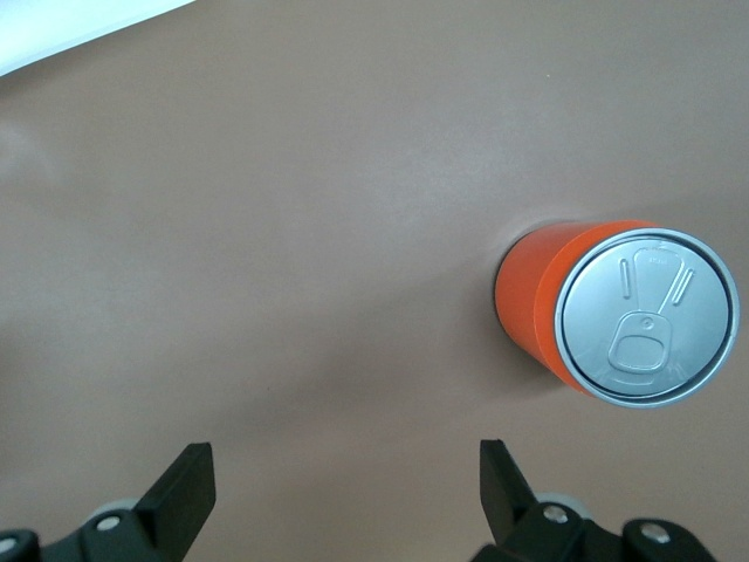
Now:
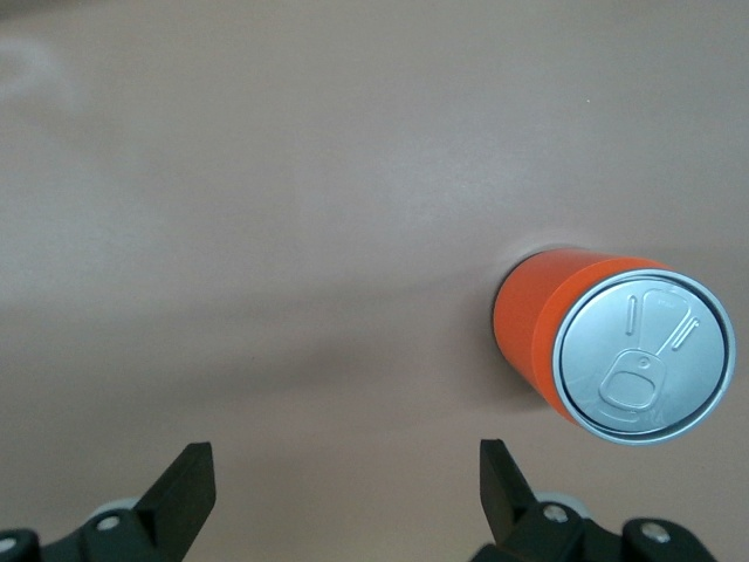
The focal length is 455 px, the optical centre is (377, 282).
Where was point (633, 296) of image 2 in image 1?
[624, 259]
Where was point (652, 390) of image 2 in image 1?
[661, 349]
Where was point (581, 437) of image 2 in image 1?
[607, 408]
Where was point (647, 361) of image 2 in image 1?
[651, 321]
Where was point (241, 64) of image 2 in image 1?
[206, 107]
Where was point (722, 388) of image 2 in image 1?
[732, 333]
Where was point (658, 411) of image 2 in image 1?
[672, 369]
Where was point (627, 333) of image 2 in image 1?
[625, 296]
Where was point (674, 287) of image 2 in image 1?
[663, 243]
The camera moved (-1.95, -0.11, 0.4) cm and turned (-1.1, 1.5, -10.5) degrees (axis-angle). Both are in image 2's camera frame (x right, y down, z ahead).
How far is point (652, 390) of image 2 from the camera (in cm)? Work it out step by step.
Same point in image 1: (661, 349)
Lens distortion: small
Without the rotation = (661, 349) rotated by (1.1, -1.5, 10.5) degrees = (628, 388)
Shift in x = 628 - 652 = -24 px
Pixels from centre = 628 - 377 = 251 px
Depth = (focal length · move right - pixels from centre · move ahead) / shift = (455 · (-1.95) - 251 · 0.4) / (-24) = (-887.25 - 100.4) / (-24) = -987.65 / (-24) = 41.2 cm
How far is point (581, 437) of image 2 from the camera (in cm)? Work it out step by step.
Same point in image 1: (607, 408)
Lens distortion: small
Without the rotation = (607, 408) rotated by (1.1, -1.5, 10.5) degrees = (566, 435)
Shift in x = 566 - 581 = -15 px
Pixels from centre = 566 - 377 = 189 px
Depth = (focal length · move right - pixels from centre · move ahead) / shift = (455 · (-1.95) - 189 · 0.4) / (-15) = (-887.25 - 75.6) / (-15) = -962.85 / (-15) = 64.2 cm
